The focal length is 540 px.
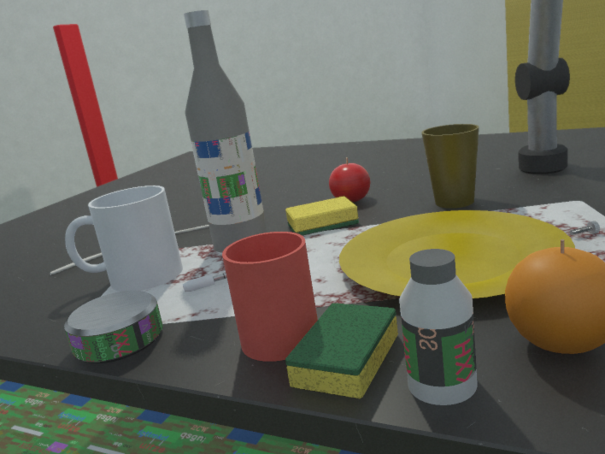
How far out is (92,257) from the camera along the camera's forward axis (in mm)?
780

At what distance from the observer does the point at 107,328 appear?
488 millimetres

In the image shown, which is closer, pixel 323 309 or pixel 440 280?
pixel 440 280

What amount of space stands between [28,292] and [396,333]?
48.5 centimetres

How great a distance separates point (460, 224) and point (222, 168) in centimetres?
30.3

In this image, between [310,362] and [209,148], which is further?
[209,148]

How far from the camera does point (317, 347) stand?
42.0 cm

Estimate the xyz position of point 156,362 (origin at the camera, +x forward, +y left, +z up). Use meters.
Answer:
(0.488, 0.129, -0.120)

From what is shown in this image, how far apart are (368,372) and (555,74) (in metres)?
0.618

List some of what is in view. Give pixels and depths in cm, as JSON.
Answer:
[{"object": "can", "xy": [114, 327], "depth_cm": 48.9}, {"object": "plug", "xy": [202, 282], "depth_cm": 62.0}, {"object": "bottle", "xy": [220, 143], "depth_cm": 67.3}, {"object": "mug", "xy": [270, 292], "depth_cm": 43.9}]

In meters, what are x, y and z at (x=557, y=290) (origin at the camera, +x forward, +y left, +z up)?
(0.375, -0.177, -0.044)

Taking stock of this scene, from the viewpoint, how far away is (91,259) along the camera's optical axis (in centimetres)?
77.9

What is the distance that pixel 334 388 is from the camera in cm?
40.0

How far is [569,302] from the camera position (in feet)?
1.216

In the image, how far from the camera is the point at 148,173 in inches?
52.53

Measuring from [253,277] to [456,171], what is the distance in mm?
406

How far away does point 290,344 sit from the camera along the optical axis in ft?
1.495

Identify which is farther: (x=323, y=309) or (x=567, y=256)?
(x=323, y=309)
